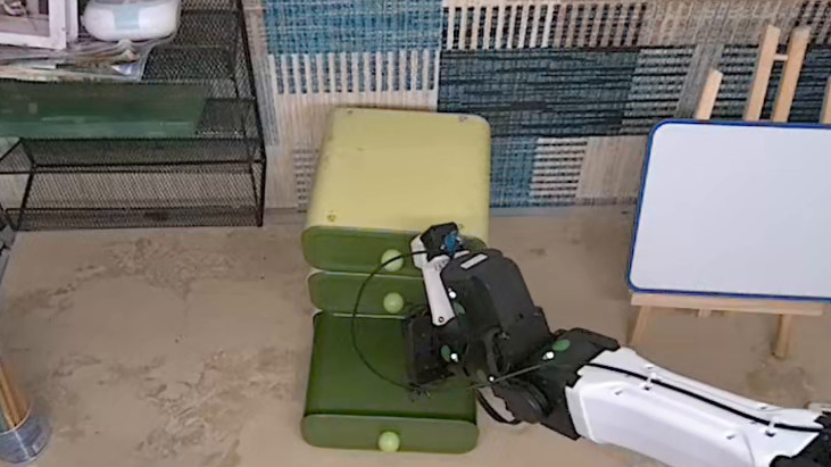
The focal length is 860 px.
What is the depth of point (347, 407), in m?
1.014
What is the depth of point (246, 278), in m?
1.165
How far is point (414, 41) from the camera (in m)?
1.062
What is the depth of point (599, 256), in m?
1.196
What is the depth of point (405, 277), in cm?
91.4
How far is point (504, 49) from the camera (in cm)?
107.5
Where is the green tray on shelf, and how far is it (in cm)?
(10, 110), 100.0 cm
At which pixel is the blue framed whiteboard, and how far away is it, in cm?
(724, 196), 99.3 cm
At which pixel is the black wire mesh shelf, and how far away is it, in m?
(131, 30), 0.880 m
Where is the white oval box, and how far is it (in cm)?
(126, 13), 87.6 cm
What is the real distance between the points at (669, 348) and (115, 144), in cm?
77.2
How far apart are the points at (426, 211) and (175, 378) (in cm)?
38.1
